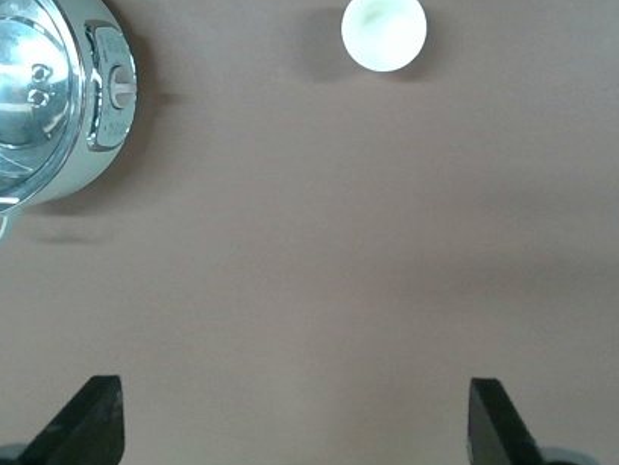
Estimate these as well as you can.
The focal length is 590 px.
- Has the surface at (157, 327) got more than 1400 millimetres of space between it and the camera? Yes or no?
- No.
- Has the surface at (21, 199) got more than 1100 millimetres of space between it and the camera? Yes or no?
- No.
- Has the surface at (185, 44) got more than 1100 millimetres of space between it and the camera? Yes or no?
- No.
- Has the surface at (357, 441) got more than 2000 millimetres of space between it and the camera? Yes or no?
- No.
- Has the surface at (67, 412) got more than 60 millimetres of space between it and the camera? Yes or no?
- Yes.
